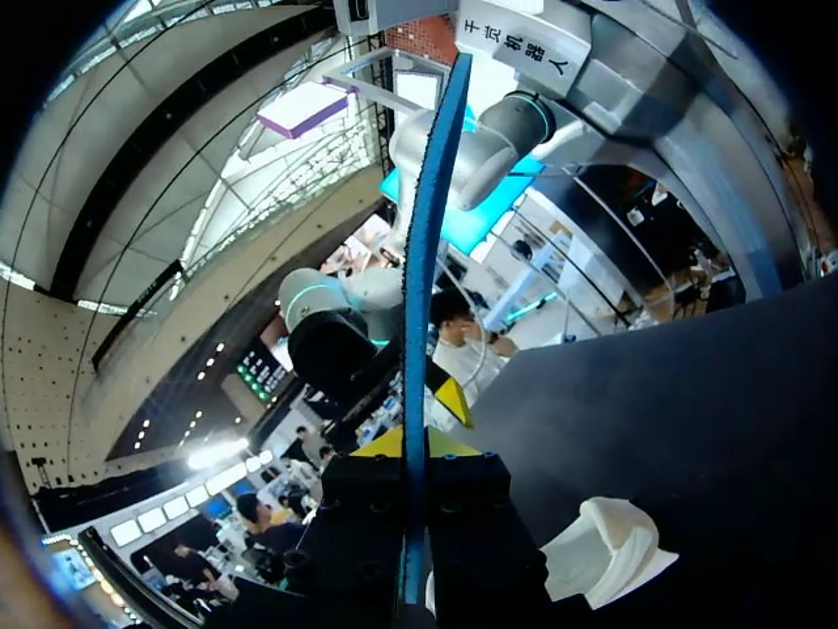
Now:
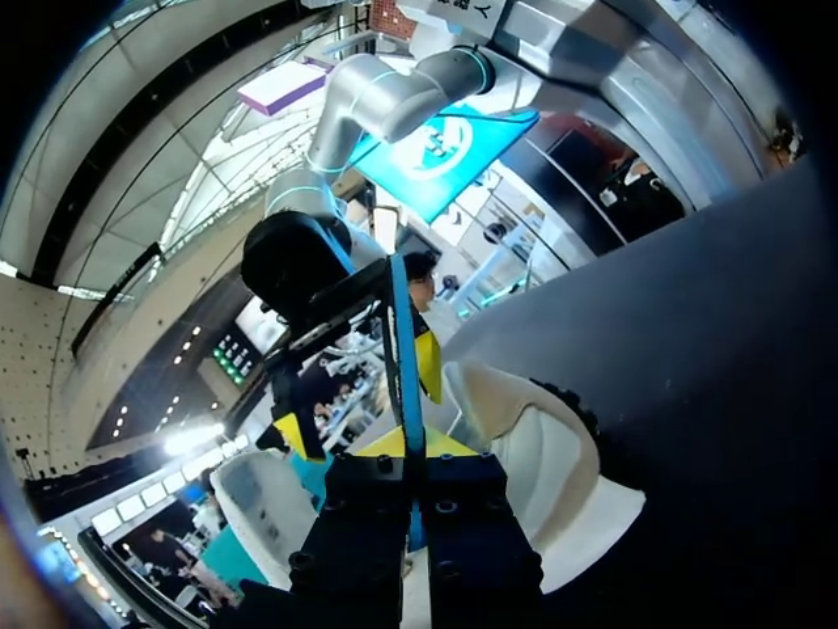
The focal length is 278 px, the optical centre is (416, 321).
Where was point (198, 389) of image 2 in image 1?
[221, 405]
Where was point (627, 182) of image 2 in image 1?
[655, 202]
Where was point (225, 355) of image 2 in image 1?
[250, 371]
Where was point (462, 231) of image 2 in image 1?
[488, 248]
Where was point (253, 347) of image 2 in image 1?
[277, 363]
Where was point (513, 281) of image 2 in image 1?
[541, 296]
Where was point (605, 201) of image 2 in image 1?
[632, 220]
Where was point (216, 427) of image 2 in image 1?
[240, 442]
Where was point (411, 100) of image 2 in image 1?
[488, 163]
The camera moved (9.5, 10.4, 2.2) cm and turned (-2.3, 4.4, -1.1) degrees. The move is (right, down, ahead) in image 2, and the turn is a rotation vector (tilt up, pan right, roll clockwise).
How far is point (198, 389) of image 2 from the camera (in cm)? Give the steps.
Match in image 1: (221, 405)
Lens distortion: too large to triangulate
Depth: about 545.3 cm
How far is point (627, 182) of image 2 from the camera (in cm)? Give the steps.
Match in image 1: (655, 202)
Lens distortion: too large to triangulate
Depth: about 121.0 cm
